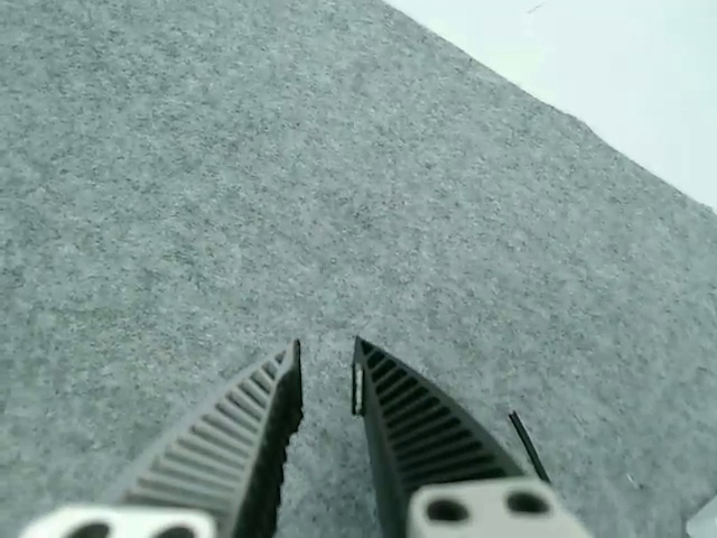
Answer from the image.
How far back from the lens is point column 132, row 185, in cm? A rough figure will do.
roughly 24 cm
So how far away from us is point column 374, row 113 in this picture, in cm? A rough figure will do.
roughly 31 cm
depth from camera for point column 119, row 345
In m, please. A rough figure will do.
roughly 0.20 m
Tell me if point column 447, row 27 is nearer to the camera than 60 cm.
yes
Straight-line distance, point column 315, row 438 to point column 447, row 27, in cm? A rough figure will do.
roughly 31 cm
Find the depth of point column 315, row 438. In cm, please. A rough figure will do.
roughly 20 cm
